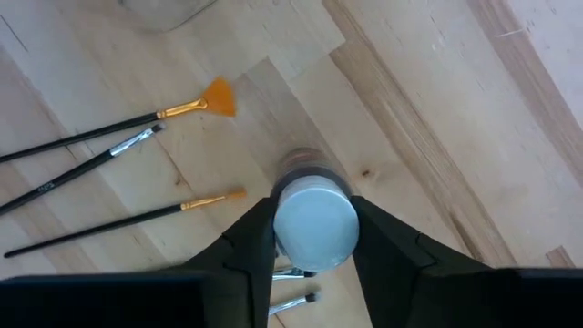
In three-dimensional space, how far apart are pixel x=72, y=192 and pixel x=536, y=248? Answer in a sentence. In the real scene, pixel x=72, y=192 and pixel x=536, y=248 are separated by 12.1 in, point to point.
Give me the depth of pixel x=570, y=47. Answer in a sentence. Relative to the camera, pixel x=570, y=47 sits at a depth of 6.7 in.
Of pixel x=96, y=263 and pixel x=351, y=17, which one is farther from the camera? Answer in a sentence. Comparing pixel x=351, y=17 with pixel x=96, y=263, the object at greater depth is pixel x=96, y=263.
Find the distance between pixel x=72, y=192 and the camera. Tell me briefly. Pixel x=72, y=192 appears at a camera distance of 7.7 in.
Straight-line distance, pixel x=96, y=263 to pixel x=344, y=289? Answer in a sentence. Taking depth into account, pixel x=96, y=263 and pixel x=344, y=289 are 6.8 in apart.
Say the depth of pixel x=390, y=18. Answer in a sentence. As far as I can tell, pixel x=390, y=18 is 6.8 in from the camera.
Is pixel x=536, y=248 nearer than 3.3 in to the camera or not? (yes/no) No.
